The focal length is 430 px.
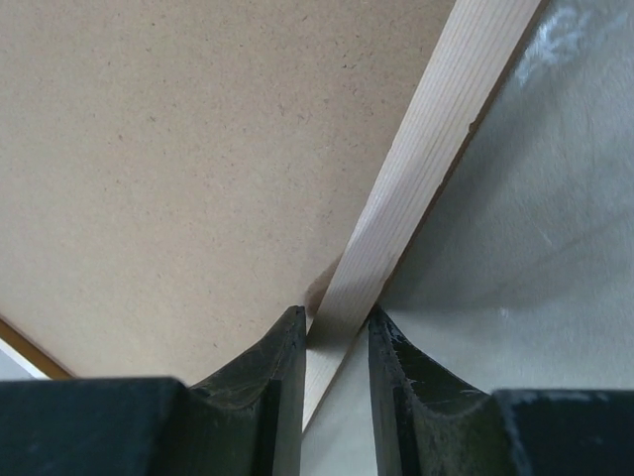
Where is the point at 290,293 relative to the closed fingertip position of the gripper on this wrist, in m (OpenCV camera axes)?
(-0.018, -0.006, 0.025)

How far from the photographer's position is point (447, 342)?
14.9 cm

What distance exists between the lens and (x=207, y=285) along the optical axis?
19.3cm

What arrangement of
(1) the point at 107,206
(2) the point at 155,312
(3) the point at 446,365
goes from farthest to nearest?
(2) the point at 155,312
(1) the point at 107,206
(3) the point at 446,365

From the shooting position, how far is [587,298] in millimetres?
118

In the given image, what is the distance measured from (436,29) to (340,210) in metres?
0.062

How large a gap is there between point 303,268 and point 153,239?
7.7 cm

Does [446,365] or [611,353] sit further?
[446,365]

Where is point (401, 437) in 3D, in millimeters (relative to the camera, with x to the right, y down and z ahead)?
(14, 33, 70)

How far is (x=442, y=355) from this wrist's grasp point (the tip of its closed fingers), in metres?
0.040

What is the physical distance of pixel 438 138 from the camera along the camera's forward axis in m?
0.115

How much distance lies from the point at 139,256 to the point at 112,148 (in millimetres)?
52

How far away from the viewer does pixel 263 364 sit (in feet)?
0.306

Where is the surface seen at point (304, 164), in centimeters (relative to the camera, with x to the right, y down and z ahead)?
(-0.4, -2.4, 14.2)

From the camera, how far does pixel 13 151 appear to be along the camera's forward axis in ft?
0.722

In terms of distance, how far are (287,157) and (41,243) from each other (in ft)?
0.589

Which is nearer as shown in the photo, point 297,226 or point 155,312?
point 297,226

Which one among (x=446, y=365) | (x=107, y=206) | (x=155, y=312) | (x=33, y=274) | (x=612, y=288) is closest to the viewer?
(x=612, y=288)

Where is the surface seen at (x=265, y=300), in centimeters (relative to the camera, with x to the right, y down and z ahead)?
(-2.1, 2.6, 18.1)

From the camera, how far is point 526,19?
0.093 metres

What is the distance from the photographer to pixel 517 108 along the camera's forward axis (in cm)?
10.6

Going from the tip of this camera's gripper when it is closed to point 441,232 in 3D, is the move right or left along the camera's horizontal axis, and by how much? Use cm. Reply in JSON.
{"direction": "right", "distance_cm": 3.1}

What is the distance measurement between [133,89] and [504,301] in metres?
0.150

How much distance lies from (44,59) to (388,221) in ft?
0.507

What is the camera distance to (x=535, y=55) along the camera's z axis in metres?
0.099

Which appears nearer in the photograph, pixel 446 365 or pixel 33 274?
pixel 446 365

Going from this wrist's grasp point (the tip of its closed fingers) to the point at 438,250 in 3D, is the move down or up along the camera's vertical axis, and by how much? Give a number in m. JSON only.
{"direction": "up", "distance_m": 0.024}
